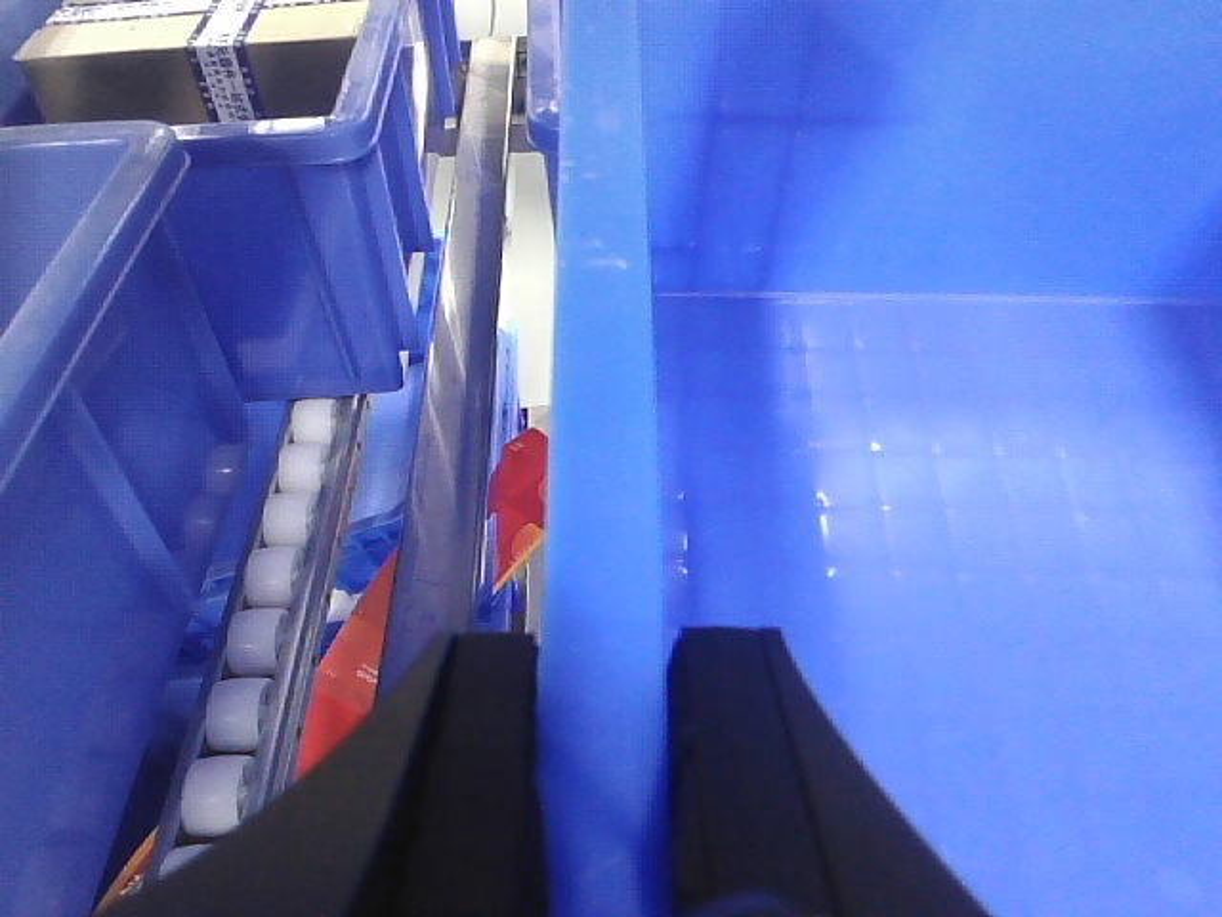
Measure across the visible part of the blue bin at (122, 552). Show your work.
Actual size ≈ 26.6 cm
Edges: (122, 125), (122, 812)
Size in pixels = 812 - 125 = 687 px
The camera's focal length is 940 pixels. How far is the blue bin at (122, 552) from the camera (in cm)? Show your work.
Depth = focal length × actual size / size in pixels = 940 × 26.6 / 687 = 36.4 cm
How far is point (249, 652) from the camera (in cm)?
43.1
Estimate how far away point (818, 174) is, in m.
0.319
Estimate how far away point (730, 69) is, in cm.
28.8
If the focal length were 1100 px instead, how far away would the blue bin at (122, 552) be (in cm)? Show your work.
Depth = focal length × actual size / size in pixels = 1100 × 26.6 / 687 = 42.6 cm
